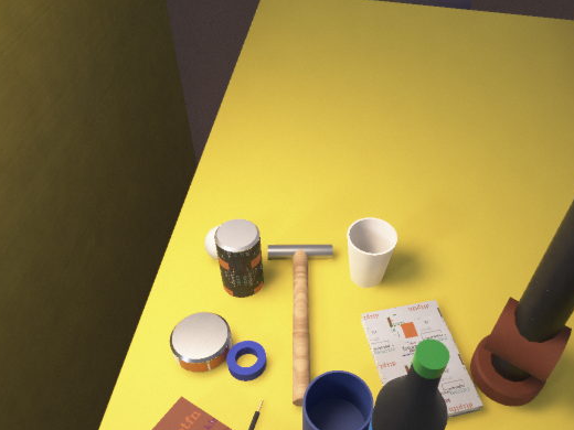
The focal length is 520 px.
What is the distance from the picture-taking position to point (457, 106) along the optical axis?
1228mm

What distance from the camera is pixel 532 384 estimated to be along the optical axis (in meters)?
0.682

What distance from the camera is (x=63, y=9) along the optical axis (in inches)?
46.48

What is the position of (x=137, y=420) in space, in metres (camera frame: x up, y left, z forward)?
(-0.274, 0.195, 0.711)

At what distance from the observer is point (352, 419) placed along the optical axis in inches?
27.23

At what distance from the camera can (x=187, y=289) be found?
860 millimetres

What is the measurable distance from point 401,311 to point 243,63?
0.828 metres

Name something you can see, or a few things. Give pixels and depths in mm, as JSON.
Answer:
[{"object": "bottle", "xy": [405, 426], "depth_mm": 480}, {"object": "mug", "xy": [337, 415], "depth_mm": 697}, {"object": "can", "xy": [240, 257], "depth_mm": 768}]

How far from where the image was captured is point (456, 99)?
1.249 m

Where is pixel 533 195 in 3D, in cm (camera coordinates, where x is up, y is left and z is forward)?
(4.1, -50.7, 100.3)

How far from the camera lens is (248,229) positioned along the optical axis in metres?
0.783

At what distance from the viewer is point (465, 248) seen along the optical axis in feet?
2.976
